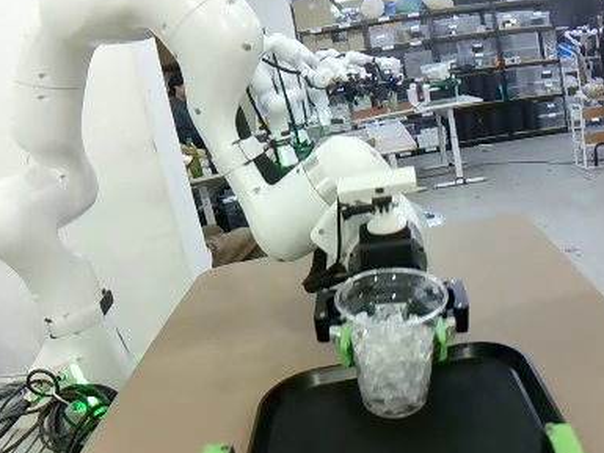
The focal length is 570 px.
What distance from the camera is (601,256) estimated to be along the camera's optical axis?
2.818 m

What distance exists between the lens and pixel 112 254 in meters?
2.081

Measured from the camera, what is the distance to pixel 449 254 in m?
0.814

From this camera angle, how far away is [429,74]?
5135 millimetres

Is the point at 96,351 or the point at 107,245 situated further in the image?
the point at 107,245

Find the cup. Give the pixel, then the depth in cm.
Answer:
(394, 345), 42.8 cm

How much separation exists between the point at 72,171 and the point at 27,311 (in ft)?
5.261

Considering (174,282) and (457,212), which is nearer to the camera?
(174,282)

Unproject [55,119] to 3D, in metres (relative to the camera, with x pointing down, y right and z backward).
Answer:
(-0.160, -0.360, -0.778)

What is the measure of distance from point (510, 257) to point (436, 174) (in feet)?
15.913

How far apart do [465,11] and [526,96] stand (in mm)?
1117

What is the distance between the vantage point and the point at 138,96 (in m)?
1.908

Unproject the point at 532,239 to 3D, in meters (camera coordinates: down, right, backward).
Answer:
(0.015, 0.337, -0.793)

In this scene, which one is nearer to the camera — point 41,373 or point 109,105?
point 41,373

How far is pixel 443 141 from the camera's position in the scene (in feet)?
18.648

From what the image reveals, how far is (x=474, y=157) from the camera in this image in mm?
5866

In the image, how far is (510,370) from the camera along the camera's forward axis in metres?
0.489

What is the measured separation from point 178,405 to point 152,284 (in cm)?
155.4
